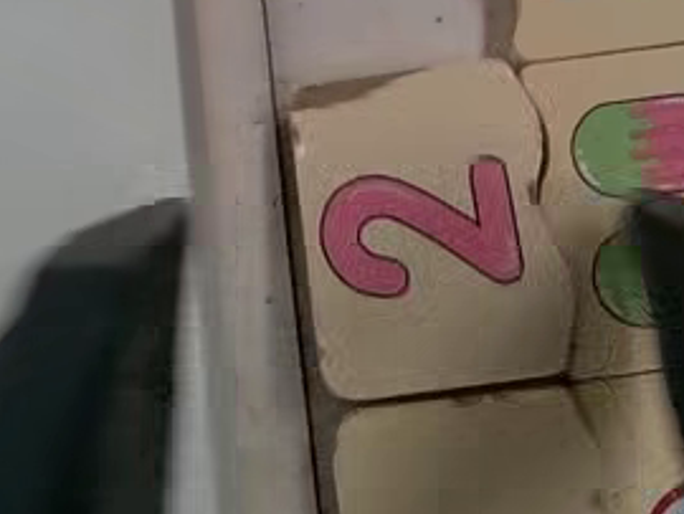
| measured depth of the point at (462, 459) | 0.109 meters. |
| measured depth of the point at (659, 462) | 0.108 meters. |
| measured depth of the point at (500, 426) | 0.109 meters. |
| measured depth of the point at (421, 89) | 0.114 meters. |
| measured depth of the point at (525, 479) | 0.109 meters. |
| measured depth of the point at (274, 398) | 0.113 meters. |
